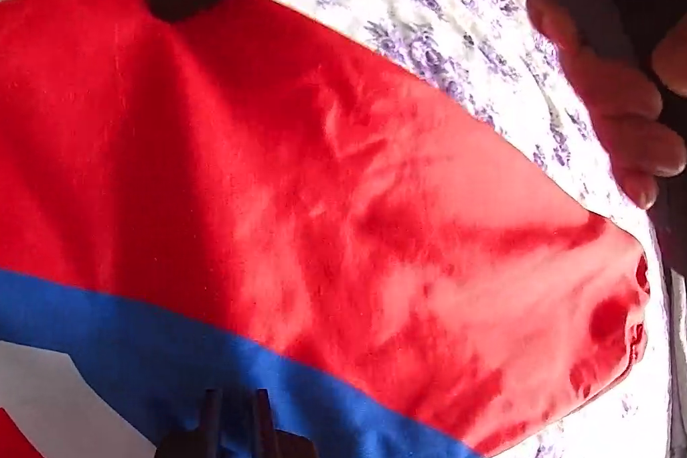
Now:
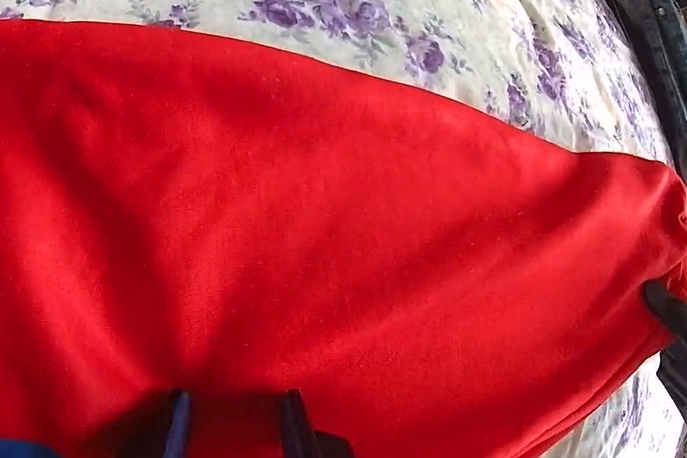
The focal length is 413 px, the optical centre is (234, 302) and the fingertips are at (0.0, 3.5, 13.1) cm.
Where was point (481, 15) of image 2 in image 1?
[517, 101]
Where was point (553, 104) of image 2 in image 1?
[562, 169]
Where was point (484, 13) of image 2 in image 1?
[519, 100]
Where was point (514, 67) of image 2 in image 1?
[537, 140]
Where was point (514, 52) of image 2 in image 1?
[538, 130]
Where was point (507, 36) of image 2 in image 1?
[534, 118]
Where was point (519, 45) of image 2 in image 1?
[541, 126]
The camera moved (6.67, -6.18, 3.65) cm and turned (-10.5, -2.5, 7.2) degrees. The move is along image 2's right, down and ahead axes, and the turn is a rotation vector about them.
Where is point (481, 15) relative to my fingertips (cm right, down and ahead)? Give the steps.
Same point in image 1: (517, 101)
Lens distortion: too large to triangulate
Depth by eye ≈ 14.5 cm
Right of the camera ≈ 12.7 cm
Down from the camera ≈ -14.8 cm
Offset = (right, down, depth) − fingertips = (12.7, -14.8, 14.5) − (0.0, 3.5, 13.1) = (12.7, -18.3, 1.4) cm
Is that point where the fingertips would close? no
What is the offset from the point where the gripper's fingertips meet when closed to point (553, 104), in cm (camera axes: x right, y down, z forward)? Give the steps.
Same point in image 1: (562, 169)
Lens distortion: too large to triangulate
Depth by eye ≈ 15.8 cm
Right of the camera ≈ 17.8 cm
Down from the camera ≈ -11.1 cm
Offset = (right, down, depth) − fingertips = (17.8, -11.1, 15.8) − (0.0, 3.5, 13.1) = (17.8, -14.6, 2.7) cm
Is that point where the fingertips would close? no
